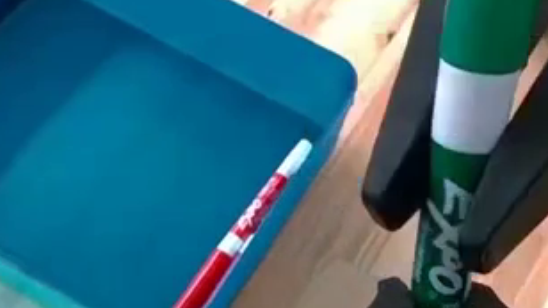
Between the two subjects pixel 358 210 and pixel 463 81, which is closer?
pixel 463 81

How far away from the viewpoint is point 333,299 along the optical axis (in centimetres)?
33.1

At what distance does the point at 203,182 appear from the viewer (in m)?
0.368

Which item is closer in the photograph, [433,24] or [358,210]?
[433,24]

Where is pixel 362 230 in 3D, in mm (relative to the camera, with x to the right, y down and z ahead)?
(54, 47, 350)

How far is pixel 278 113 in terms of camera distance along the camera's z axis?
39.0 cm

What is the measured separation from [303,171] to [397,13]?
0.569 ft

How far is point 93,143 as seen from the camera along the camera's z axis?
0.383 m

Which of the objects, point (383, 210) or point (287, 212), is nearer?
point (383, 210)

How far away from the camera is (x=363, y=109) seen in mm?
390

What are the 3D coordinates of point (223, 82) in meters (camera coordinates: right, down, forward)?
(-0.031, -0.046, 0.402)

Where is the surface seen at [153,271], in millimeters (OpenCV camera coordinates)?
(-67, 68, 343)

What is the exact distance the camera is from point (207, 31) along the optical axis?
39.1 cm

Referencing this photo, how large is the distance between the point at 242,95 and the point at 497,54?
12.83 inches

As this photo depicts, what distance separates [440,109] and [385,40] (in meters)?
0.347

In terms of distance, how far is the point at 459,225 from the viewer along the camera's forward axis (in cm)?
8.3

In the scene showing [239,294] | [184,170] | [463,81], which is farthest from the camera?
[184,170]

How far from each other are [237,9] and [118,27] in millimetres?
106

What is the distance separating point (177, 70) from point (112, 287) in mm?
149

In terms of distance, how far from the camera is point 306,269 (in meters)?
0.340

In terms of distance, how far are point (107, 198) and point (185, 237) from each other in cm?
5.3

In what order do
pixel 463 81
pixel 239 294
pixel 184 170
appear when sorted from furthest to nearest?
pixel 184 170
pixel 239 294
pixel 463 81

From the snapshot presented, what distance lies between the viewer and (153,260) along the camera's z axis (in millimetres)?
346
